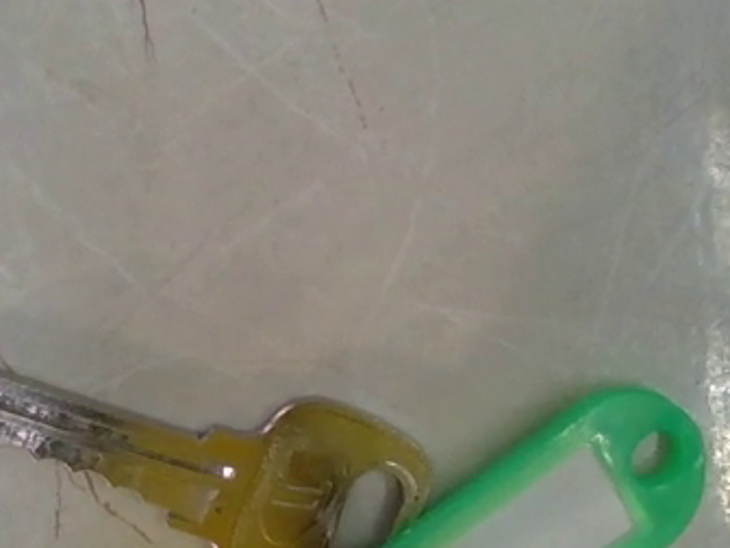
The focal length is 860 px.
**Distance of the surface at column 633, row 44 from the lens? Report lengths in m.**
around 0.092 m

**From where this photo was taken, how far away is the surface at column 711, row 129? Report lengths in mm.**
around 95 mm

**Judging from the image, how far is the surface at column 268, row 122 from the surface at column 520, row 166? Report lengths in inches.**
around 1.1 in

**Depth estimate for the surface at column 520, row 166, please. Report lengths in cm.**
around 9.2 cm

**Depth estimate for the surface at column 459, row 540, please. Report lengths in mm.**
around 97 mm

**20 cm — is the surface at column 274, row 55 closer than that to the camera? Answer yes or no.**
yes

